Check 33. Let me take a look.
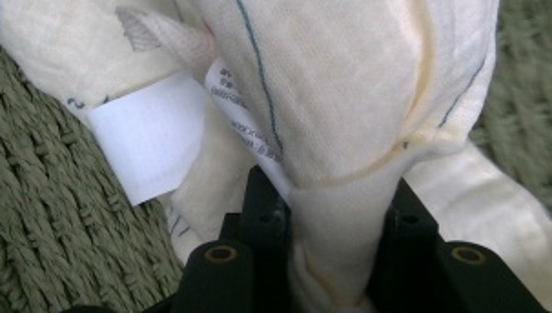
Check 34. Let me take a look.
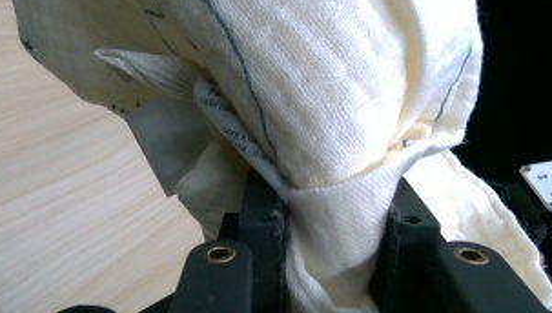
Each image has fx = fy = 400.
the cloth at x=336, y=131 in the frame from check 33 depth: 7 centimetres
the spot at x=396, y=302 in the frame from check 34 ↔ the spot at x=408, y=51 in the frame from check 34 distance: 5 centimetres
